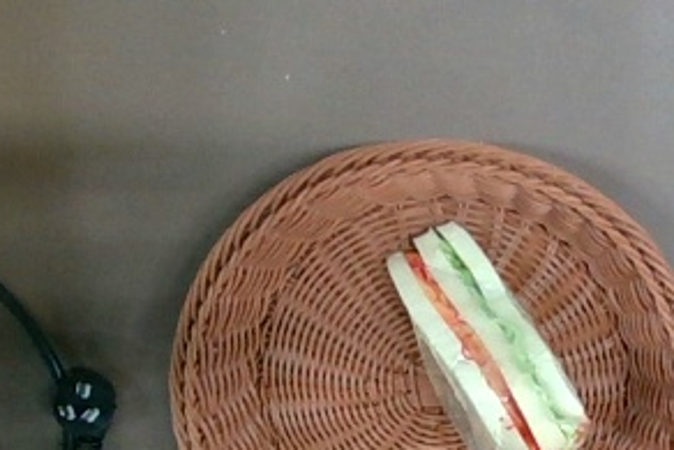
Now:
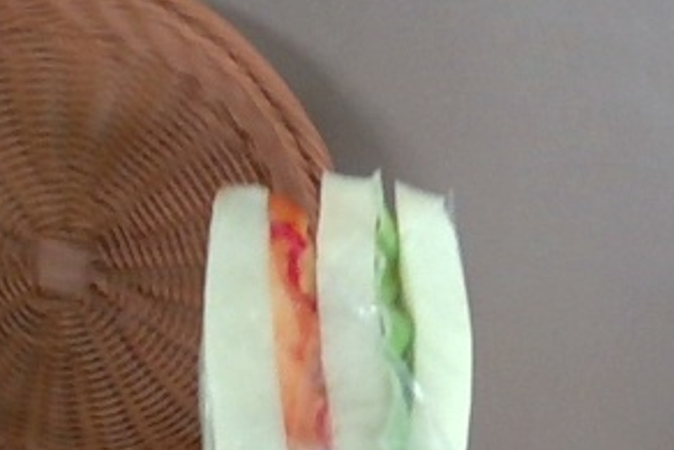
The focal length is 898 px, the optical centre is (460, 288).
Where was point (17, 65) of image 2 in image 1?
[371, 238]
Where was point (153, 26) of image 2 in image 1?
[490, 183]
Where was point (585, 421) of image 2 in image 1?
out of view
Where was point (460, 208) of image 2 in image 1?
out of view
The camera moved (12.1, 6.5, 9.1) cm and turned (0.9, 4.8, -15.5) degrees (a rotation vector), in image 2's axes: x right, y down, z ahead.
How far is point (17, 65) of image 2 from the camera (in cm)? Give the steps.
Same point in image 1: (371, 238)
Lens distortion: small
With the camera's turn undone = (371, 238) rotated by (-0.9, -4.8, 15.5) degrees = (310, 219)
Shift in x = 310 - 17 = 293 px
Pixels from centre = 310 - 460 = -150 px
Depth = (focal length × move right - pixels from centre × move ahead) / shift = (898 × 12.1 - (-150) × 9.1) / 293 = (10865.8 - (-1365)) / 293 = 12230.8 / 293 = 41.7 cm
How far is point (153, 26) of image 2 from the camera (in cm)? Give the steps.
Same point in image 1: (490, 183)
Lens distortion: small
With the camera's turn undone = (490, 183) rotated by (-0.9, -4.8, 15.5) degrees = (441, 199)
Shift in x = 441 - 153 = 288 px
Pixels from centre = 441 - 460 = -19 px
Depth = (focal length × move right - pixels from centre × move ahead) / shift = (898 × 12.1 - (-19) × 9.1) / 288 = (10865.8 - (-172.9)) / 288 = 11038.7 / 288 = 38.3 cm
